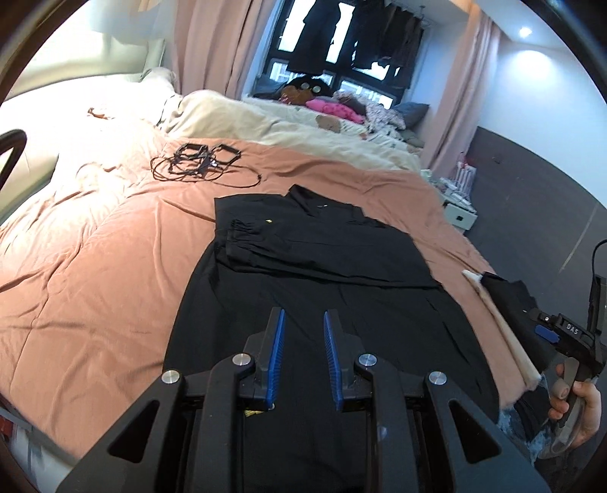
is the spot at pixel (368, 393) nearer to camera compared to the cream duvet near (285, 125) yes
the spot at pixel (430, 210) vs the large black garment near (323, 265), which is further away The spot at pixel (430, 210) is farther.
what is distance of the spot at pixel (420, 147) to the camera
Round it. Roughly 179 centimetres from the viewpoint.
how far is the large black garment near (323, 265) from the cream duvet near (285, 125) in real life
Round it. It's about 97 centimetres.
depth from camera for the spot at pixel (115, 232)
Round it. Its depth is about 40 centimetres.
